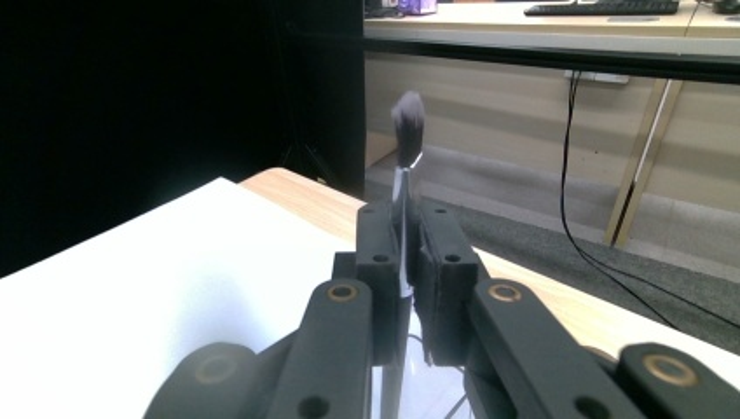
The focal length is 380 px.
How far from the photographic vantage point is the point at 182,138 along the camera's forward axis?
1006 mm

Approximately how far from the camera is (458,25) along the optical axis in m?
1.25

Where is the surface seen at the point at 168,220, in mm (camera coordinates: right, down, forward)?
(-271, 17, 510)

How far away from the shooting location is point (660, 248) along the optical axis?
53.78 inches

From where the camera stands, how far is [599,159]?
124.8 cm

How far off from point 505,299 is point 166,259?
0.46 meters

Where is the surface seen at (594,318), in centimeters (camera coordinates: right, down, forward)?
(20.8, 10.2, 34.9)

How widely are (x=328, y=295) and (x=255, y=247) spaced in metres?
0.40

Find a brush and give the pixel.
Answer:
(405, 149)

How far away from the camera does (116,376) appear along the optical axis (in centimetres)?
31.5

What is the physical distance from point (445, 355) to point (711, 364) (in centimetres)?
35.1

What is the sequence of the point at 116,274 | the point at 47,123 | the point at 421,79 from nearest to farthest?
the point at 116,274 < the point at 47,123 < the point at 421,79

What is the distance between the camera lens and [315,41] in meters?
1.20

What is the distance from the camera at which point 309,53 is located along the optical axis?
1223 millimetres

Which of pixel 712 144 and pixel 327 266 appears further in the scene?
pixel 712 144

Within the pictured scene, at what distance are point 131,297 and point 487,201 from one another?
159.0cm

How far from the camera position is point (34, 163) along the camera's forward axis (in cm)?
77.8

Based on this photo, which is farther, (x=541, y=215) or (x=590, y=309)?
(x=541, y=215)
